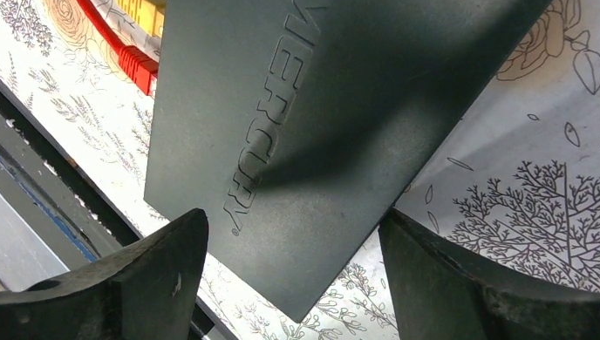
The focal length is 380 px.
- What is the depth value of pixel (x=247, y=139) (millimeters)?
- roughly 137 mm
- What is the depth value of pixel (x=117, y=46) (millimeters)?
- roughly 170 mm
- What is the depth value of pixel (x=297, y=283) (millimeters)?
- roughly 159 mm
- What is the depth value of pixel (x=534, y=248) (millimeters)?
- roughly 128 mm
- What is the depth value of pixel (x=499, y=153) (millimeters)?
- roughly 120 mm
